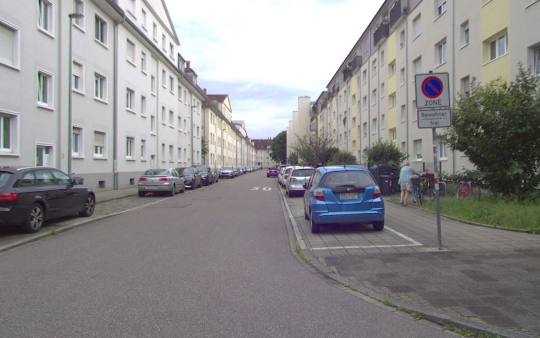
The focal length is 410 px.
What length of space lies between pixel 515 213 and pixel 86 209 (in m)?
11.4

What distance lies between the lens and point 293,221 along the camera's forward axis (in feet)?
39.6

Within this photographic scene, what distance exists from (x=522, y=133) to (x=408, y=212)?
13.1 ft

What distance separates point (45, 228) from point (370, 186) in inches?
306

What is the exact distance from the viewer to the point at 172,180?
825 inches

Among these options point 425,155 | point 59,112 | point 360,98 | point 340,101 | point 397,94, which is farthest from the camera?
point 340,101

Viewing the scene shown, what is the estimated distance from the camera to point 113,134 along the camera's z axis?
24.8m

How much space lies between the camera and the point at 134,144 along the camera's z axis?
2812 cm

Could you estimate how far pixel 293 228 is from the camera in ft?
36.6

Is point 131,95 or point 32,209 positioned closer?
point 32,209

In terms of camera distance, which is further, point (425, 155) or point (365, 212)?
point (425, 155)

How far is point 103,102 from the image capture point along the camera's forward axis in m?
23.5

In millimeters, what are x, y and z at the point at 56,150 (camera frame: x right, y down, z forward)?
(-9464, -807, 18665)

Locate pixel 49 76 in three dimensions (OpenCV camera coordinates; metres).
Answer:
(-9.48, -3.88, 18.01)

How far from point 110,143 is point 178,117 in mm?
17669

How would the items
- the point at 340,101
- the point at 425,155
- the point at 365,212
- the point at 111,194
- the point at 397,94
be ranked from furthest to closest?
1. the point at 340,101
2. the point at 397,94
3. the point at 425,155
4. the point at 111,194
5. the point at 365,212

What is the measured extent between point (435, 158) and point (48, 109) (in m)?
20.7

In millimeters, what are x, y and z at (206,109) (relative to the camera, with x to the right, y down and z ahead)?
(-9355, -8657, 61947)

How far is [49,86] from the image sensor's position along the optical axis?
18.3 metres

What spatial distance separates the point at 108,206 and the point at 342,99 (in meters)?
45.3

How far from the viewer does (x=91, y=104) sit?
861 inches

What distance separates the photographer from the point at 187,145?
46.1m

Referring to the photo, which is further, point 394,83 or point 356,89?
point 356,89
